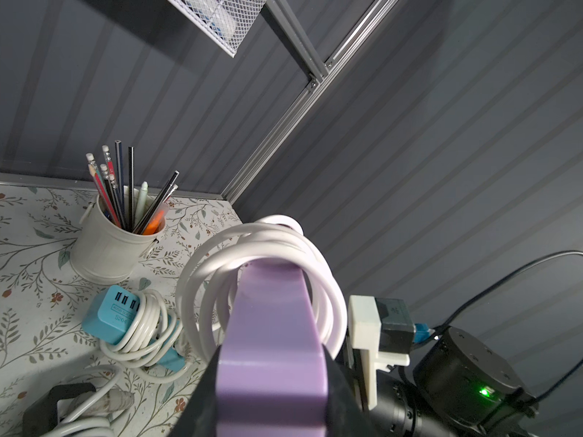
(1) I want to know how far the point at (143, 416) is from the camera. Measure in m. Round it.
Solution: 0.29
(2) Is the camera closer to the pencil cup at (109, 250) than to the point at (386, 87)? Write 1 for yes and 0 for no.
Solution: 1
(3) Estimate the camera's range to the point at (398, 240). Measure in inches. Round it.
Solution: 25
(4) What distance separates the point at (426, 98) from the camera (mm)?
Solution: 604
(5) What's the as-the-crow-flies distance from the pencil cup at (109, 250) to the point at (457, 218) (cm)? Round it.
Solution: 67
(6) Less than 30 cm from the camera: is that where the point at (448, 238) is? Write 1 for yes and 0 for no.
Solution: 0
